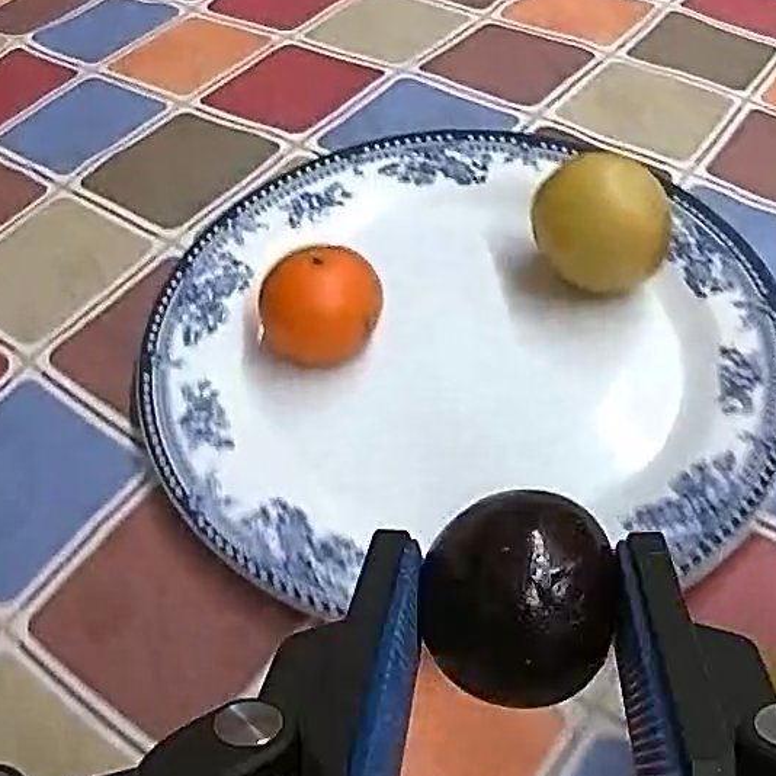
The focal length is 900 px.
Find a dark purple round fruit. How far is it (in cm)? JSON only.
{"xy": [523, 613], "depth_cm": 10.5}
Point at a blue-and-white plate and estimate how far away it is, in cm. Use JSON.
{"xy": [470, 407], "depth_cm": 28.1}
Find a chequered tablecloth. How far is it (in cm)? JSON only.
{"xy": [673, 73], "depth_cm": 43.8}
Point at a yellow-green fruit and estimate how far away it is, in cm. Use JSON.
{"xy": [600, 221], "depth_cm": 29.2}
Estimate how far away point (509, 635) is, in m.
0.104
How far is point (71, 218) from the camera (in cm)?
34.1
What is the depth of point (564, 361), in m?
0.296
